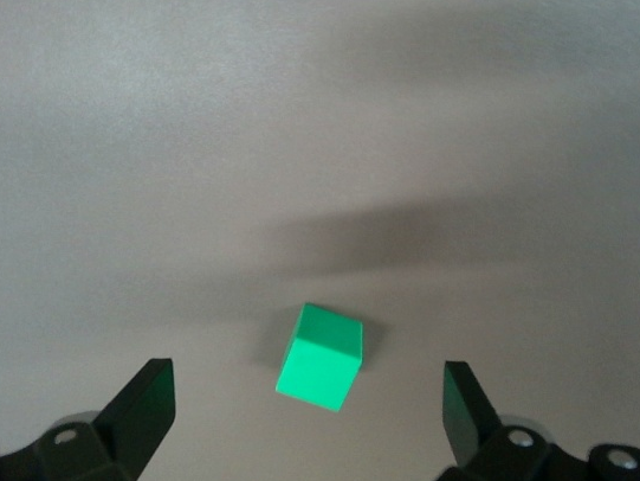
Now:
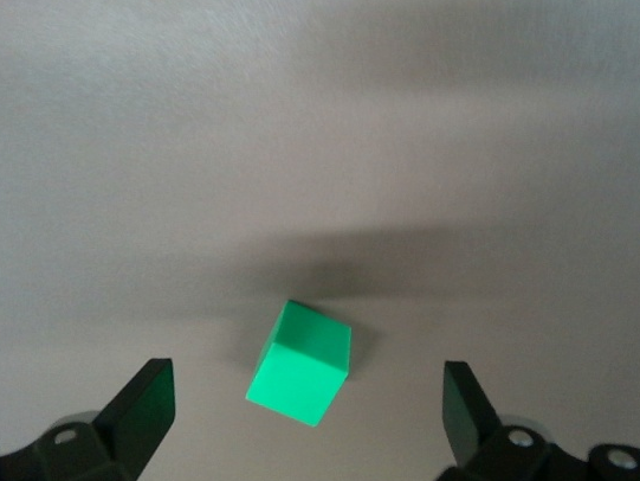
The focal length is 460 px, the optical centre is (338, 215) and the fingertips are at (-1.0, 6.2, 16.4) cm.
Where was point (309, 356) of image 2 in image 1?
[327, 348]
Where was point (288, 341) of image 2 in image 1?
[308, 336]
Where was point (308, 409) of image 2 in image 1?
[330, 395]
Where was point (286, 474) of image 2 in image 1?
[315, 459]
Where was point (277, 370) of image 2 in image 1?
[301, 362]
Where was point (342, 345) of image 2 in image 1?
[356, 337]
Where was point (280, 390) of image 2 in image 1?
[305, 380]
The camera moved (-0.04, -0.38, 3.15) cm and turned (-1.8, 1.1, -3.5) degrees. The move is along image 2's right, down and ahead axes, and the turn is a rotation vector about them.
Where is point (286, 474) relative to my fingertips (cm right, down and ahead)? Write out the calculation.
Same point in image 1: (315, 459)
Lens distortion: small
Corrected for the turn = (315, 459) rotated by (1.8, -1.1, 3.5) degrees = (292, 439)
Disparity in y = 439 − 474 = -35 px
Pixels from centre = 439 − 215 = 224 px
Depth = (focal length × move down − pixels from centre × move ahead) / disparity = (460 × (-0.38) − 224 × 3.15) / (-35) = (-174.8 − 705.6) / (-35) = -880.4 / (-35) = 25.2 cm
Right of the camera = (x − centre x) × depth / focal length = (286 − 338) × 25.2 / 460 = -2.8 cm
Down from the camera = (y − centre y) × depth / focal length = (474 − 215) × 25.2 / 460 = 14.2 cm
Offset = (right, down, depth) − fingertips = (-2.8, 14.2, 25.2) − (-1.0, 6.2, 16.4) = (-1.8, 8.0, 8.8) cm
Is that point where the fingertips would close? no
